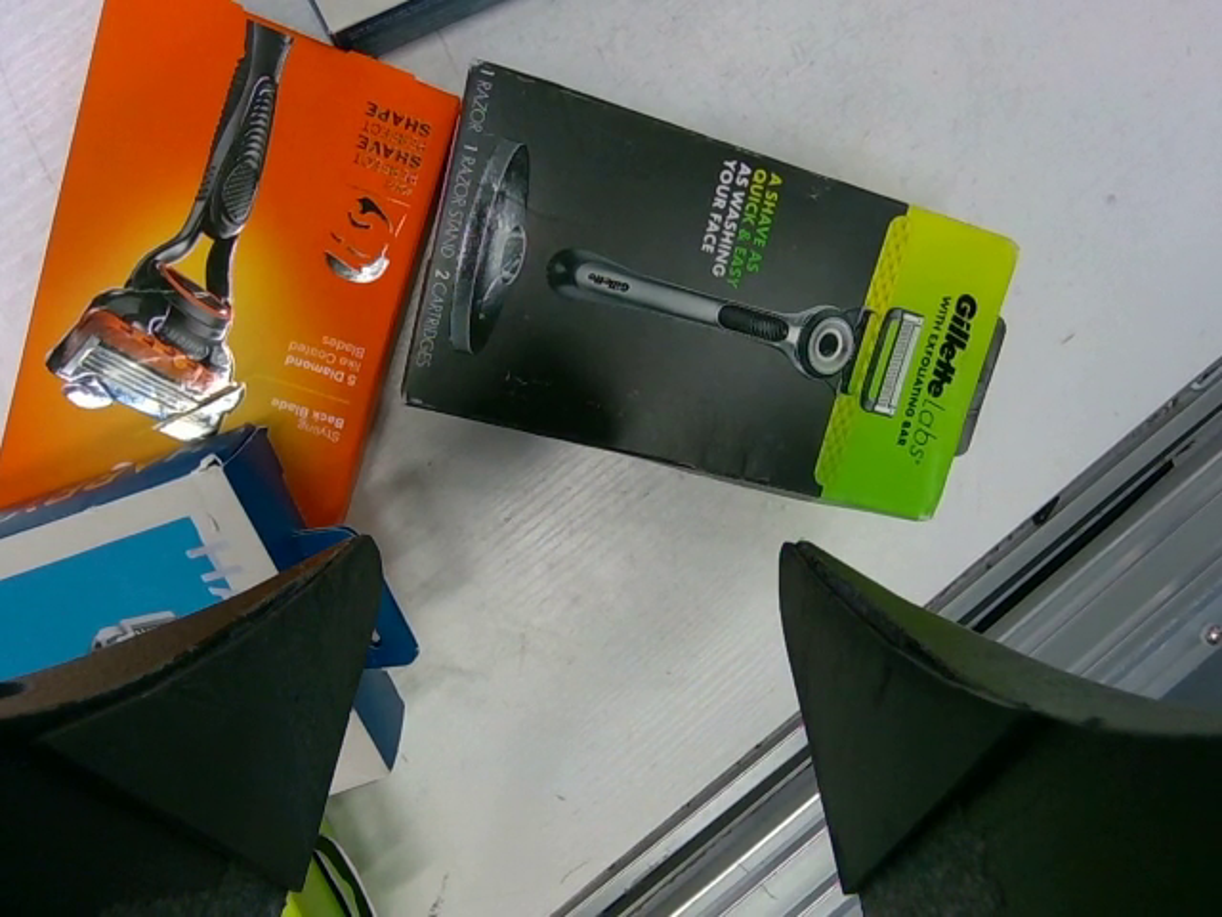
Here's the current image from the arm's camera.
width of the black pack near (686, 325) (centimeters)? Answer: It measures about 9.5 cm.
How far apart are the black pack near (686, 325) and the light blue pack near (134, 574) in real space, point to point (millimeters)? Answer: Close to 169 mm.
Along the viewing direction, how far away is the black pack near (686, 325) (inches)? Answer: The depth is 8.9 in.
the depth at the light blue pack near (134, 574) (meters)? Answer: The light blue pack near (134, 574) sits about 0.201 m away.
